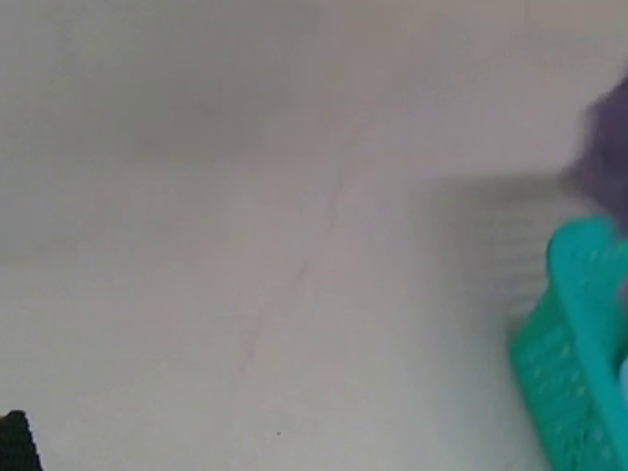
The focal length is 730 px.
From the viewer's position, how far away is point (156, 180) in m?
0.429

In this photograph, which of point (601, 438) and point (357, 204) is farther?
point (357, 204)

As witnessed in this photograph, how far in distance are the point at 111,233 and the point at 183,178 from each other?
56 millimetres

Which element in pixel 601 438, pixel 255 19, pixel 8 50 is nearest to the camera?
pixel 601 438

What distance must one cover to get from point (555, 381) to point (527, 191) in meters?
0.173

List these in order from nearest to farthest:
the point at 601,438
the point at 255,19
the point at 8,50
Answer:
1. the point at 601,438
2. the point at 8,50
3. the point at 255,19

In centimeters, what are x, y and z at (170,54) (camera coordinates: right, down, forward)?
(-9.2, -11.8, 47.4)

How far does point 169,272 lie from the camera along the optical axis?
0.407m

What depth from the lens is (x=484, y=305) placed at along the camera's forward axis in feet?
1.554

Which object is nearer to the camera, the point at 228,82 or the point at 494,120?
the point at 228,82

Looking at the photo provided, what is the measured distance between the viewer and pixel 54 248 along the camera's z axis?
0.391m

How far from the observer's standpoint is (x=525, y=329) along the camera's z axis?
1.428 ft

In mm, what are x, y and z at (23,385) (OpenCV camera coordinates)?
(-135, 69, 357)

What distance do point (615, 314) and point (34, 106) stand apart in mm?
393

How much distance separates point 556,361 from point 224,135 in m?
0.241

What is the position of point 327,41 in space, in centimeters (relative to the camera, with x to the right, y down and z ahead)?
(1.1, -14.4, 53.1)

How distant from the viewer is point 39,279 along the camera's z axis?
38.1cm

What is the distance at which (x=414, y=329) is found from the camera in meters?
0.446

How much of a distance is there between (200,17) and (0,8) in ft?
0.405

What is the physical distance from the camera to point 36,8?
1.487 ft

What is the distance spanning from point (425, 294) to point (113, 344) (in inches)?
7.48

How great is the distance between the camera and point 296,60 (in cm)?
51.2

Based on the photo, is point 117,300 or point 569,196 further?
point 569,196
